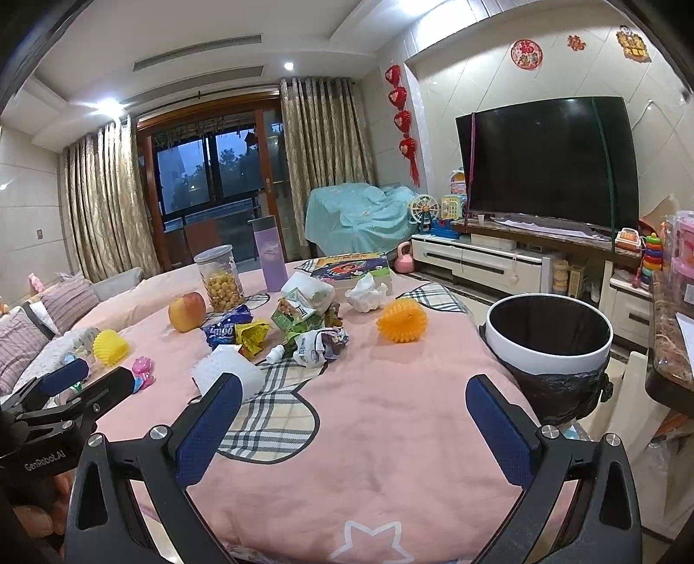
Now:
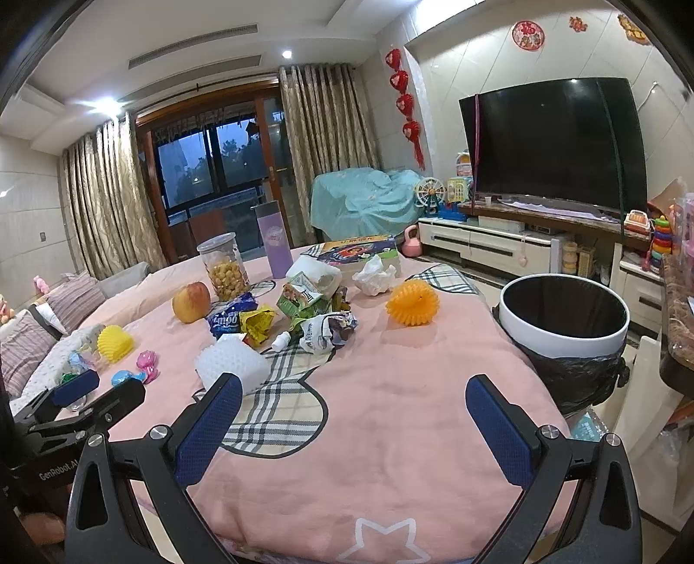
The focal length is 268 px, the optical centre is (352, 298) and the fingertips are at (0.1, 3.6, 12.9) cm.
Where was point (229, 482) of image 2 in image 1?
[224, 486]
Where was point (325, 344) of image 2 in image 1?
[318, 358]
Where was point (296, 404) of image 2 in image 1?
[289, 414]
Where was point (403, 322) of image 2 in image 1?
[392, 338]
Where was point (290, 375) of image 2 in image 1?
[284, 387]
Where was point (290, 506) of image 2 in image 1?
[283, 510]
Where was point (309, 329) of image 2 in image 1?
[302, 343]
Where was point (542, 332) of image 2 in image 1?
[526, 351]
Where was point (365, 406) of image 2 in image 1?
[354, 418]
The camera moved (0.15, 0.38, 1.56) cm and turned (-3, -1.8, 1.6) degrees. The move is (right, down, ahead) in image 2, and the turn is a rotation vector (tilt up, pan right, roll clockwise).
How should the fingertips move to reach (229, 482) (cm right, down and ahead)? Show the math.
Same point in image 1: (224, 486)
Lens distortion: too large to triangulate
Depth by eye ≈ 17.3 cm
Right of the camera ≈ -10.7 cm
Down from the camera ≈ 16.0 cm
From the fingertips = (right, down, depth) − fingertips = (-10.7, 16.0, 17.3) − (0.1, 3.6, 12.9) = (-10.8, 12.4, 4.4) cm
Between the fingers? no
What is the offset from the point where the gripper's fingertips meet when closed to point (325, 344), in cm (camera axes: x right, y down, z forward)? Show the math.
Same point in image 1: (318, 358)
Lens distortion: small
Corrected for the turn = (318, 358) rotated by (3, 1.8, -1.6) degrees = (328, 344)
Disparity in x = 328 − 325 = 3 px, too small to triangulate
Depth by eye ≈ 32.7 cm
Right of the camera = (x − centre x) × depth ÷ focal length = (325 − 352) × 32.7 ÷ 268 = -3.3 cm
Down from the camera = (y − centre y) × depth ÷ focal length = (344 − 298) × 32.7 ÷ 268 = 5.6 cm
From the fingertips = (right, down, depth) − fingertips = (-3.3, 5.6, 32.7) − (0.1, 3.6, 12.9) = (-3.4, 2.0, 19.8) cm
Between the fingers? no
